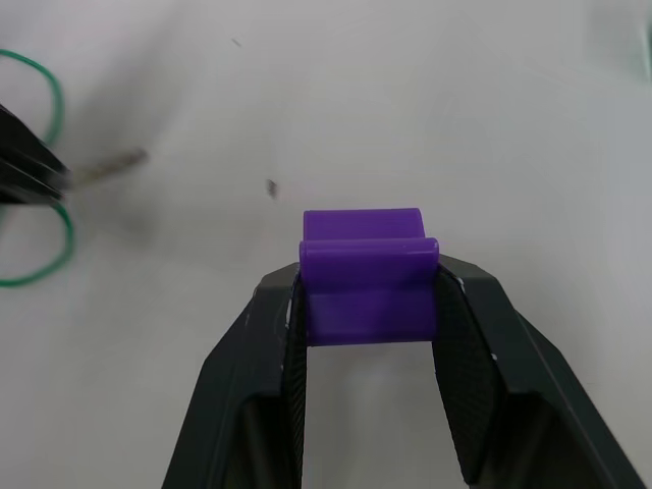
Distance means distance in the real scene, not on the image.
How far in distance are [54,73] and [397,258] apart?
0.218 meters

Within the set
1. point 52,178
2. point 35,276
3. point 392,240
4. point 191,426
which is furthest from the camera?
point 35,276

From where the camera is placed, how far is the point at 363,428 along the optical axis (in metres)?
0.074

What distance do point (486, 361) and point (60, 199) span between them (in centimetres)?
12.6

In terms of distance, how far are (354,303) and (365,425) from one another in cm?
2.4

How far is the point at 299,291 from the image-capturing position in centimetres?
8.1

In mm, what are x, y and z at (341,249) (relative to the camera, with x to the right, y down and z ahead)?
(3, 2, 82)

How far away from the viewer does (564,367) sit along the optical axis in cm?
6.1

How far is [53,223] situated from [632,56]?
9.58 inches

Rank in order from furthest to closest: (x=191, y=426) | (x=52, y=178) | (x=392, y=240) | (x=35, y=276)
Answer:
(x=35, y=276)
(x=52, y=178)
(x=392, y=240)
(x=191, y=426)

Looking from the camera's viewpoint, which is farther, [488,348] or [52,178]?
[52,178]

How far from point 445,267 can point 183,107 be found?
14.6 centimetres

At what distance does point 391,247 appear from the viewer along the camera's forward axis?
0.082m

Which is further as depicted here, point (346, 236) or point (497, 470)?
point (346, 236)

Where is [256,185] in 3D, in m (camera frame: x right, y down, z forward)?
(-0.027, -0.021, 0.152)

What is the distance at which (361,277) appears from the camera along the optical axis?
0.084 m

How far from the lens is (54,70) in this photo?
0.206 meters

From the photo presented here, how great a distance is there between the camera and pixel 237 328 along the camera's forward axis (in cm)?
6.8

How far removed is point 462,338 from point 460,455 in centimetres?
2.3

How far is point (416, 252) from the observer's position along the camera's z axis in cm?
8.2

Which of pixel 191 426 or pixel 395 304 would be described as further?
pixel 395 304

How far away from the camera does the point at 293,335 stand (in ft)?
0.228

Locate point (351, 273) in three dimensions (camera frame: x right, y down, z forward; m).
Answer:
(0.005, 0.007, 0.083)
